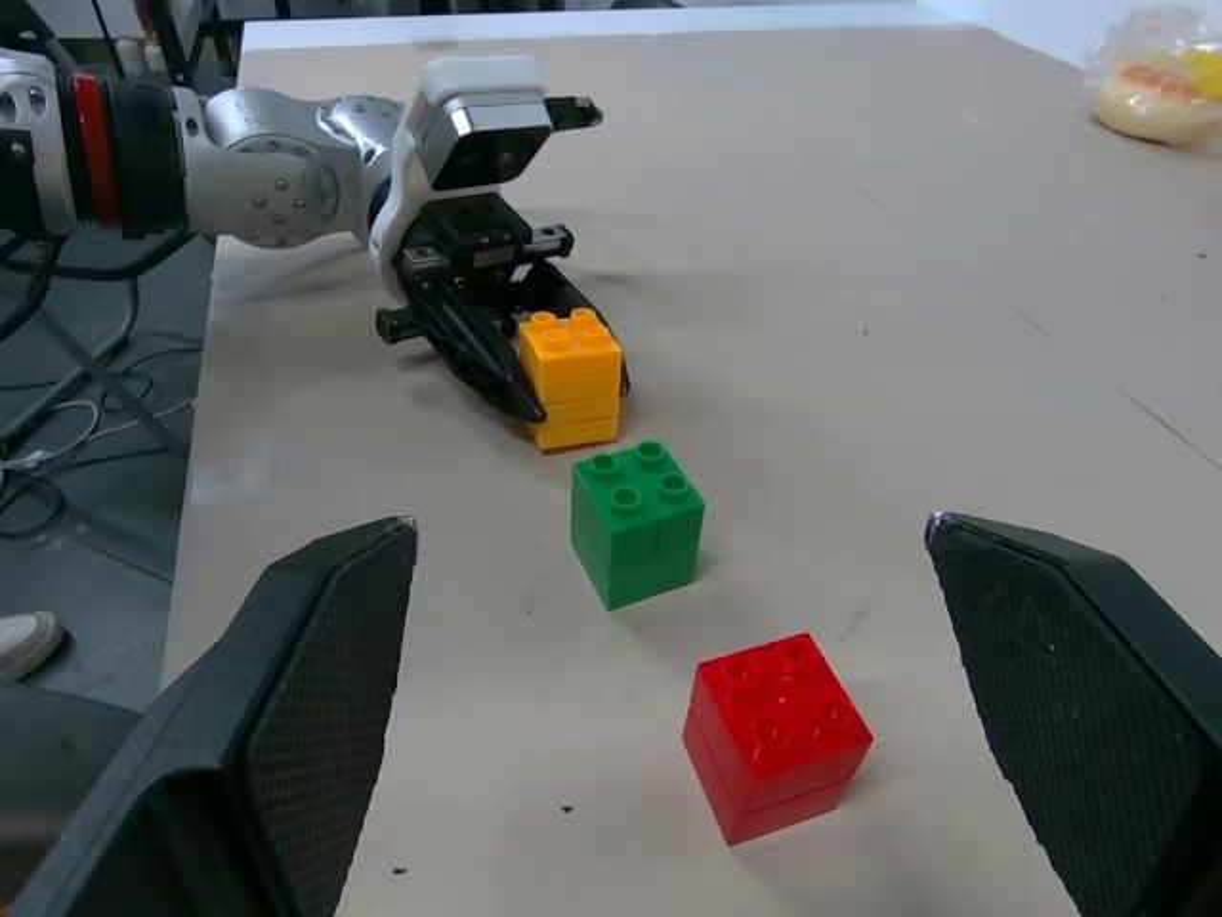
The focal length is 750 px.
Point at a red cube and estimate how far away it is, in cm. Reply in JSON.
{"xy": [778, 740], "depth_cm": 16.4}
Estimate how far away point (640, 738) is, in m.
0.198
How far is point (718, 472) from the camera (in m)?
0.273
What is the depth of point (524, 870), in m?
0.172
